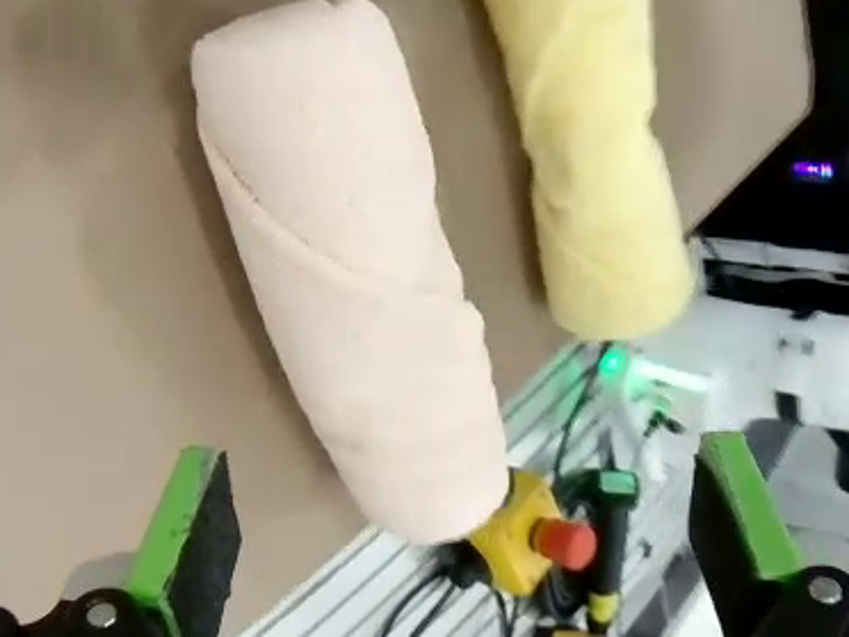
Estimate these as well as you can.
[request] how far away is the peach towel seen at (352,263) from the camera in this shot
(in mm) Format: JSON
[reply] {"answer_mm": 271}
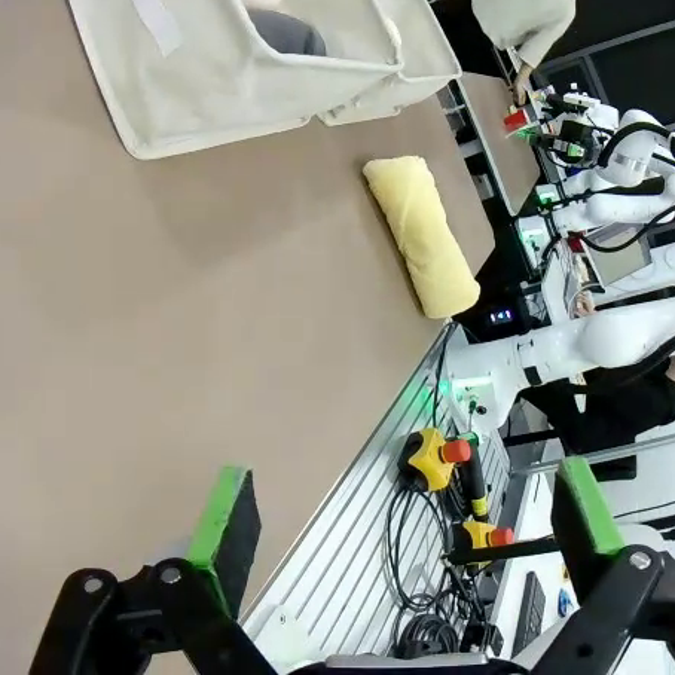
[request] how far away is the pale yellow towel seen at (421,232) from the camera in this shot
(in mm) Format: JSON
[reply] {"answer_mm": 662}
